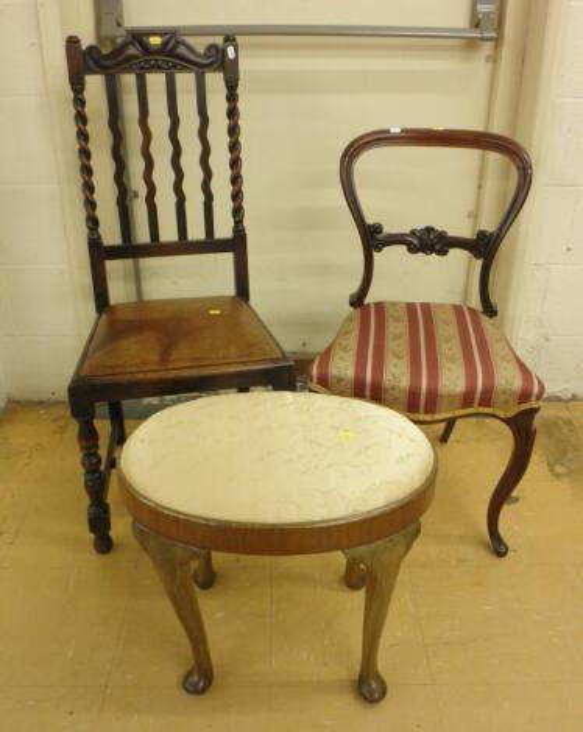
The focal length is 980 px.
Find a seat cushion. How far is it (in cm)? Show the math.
Location: (276, 460)
Endpoints: (120, 460), (432, 457)
Size in the image = √((432 − 120)² + (460 − 457)²) = 312 px
True size ≈ 55.1 cm
Depth = focal length × true size ÷ size in the image = 980 × 55.1 ÷ 312 = 173.1 cm
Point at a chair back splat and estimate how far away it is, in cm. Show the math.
Location: (167, 64)
Endpoints: (145, 36), (170, 254)
Size in the image = √((170 − 145)² + (254 − 36)²) = 219 px
True size ≈ 48.2 cm
Depth = focal length × true size ÷ size in the image = 980 × 48.2 ÷ 219 = 215.7 cm
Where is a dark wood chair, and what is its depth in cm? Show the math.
Location: (166, 323)
Endpoints: (105, 552), (170, 33)
Size in the image = √((170 − 105)² + (552 − 33)²) = 523 px
True size ≈ 112.9 cm
Depth = focal length × true size ÷ size in the image = 980 × 112.9 ÷ 523 = 211.6 cm
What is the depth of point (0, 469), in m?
2.507
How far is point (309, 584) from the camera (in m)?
2.135
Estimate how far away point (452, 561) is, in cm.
220.2
